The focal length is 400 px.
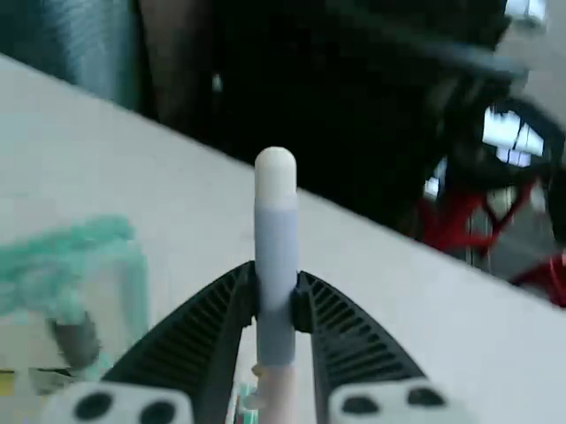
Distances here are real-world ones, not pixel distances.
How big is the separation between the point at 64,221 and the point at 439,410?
0.411 m

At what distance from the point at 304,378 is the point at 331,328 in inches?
11.19

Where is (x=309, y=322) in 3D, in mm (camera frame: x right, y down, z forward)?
(8, 30, 105)

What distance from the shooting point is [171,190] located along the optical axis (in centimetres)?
45.3

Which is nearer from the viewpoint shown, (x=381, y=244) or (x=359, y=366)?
(x=359, y=366)

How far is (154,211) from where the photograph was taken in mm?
432

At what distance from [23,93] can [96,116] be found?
3.57 inches

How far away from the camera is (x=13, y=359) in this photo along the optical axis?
317 millimetres

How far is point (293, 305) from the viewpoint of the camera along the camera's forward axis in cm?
12.8

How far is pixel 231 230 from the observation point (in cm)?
43.6

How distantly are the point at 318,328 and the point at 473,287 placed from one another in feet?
1.372

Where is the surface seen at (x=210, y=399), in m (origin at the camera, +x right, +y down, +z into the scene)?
(-0.014, 0.040, 0.083)

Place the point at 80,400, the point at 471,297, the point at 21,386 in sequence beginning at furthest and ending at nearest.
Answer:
the point at 471,297 > the point at 21,386 > the point at 80,400

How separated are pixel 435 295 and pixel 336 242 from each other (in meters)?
0.121

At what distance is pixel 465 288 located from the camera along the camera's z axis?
1.488ft

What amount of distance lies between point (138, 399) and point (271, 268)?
0.198ft

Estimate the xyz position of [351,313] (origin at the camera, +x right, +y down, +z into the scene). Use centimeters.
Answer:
(2.0, 2.9, 10.8)

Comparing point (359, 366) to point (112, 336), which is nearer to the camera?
point (359, 366)

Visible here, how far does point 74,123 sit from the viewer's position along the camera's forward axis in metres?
0.481

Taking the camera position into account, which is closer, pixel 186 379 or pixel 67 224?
pixel 186 379

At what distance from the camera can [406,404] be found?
0.073 m

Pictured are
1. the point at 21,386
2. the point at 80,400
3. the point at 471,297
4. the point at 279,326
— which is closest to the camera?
the point at 80,400

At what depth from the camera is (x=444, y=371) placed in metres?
0.388
